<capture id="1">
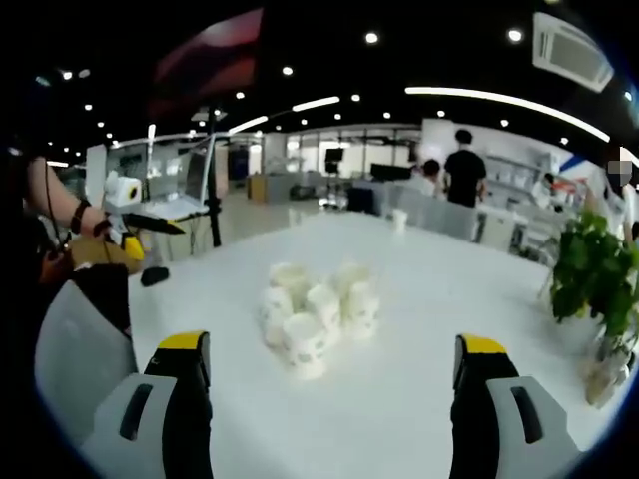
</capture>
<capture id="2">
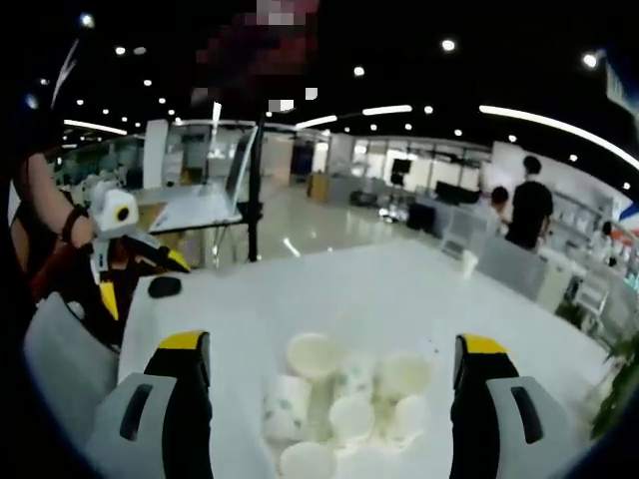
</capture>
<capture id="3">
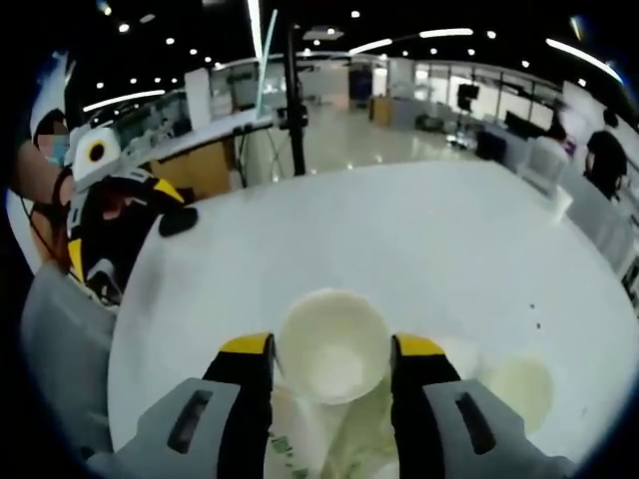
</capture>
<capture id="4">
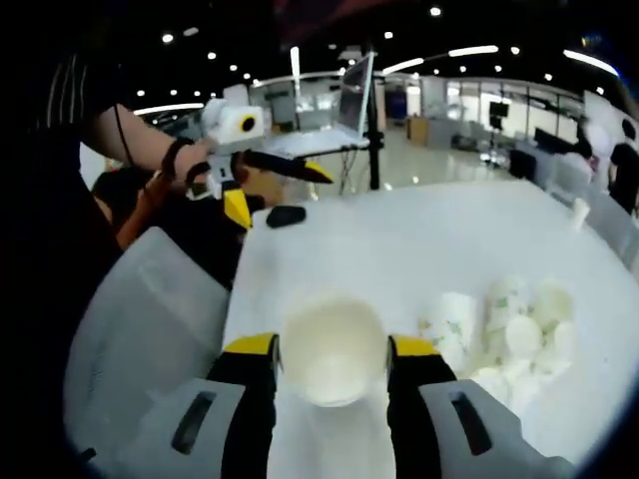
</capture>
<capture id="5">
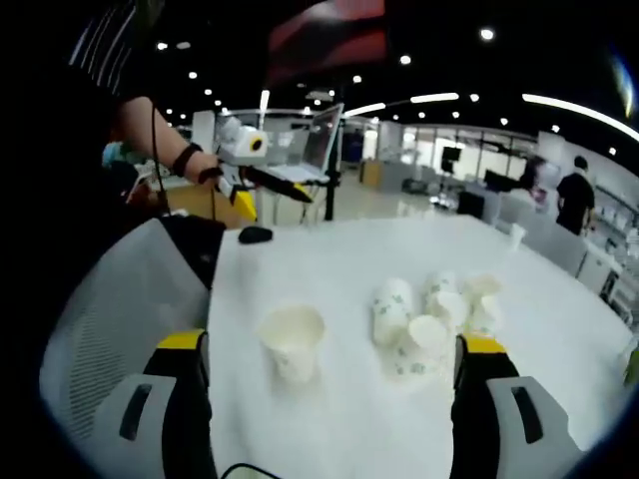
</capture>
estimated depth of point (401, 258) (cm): 52.6
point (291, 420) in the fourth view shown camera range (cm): 16.4
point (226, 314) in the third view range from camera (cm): 21.8
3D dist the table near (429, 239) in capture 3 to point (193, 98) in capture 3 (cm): 609.8
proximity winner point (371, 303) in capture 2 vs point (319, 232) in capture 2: point (371, 303) in capture 2
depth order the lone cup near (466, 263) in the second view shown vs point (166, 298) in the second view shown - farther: lone cup near (466, 263) in the second view shown
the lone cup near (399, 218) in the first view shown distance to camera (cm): 96.0
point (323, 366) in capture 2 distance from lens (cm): 23.8
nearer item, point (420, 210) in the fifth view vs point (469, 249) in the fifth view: point (469, 249) in the fifth view
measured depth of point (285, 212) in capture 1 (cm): 442.8
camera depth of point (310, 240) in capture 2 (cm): 310.7
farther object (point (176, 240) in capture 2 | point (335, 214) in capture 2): point (335, 214) in capture 2
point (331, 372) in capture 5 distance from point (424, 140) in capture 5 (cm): 587.0
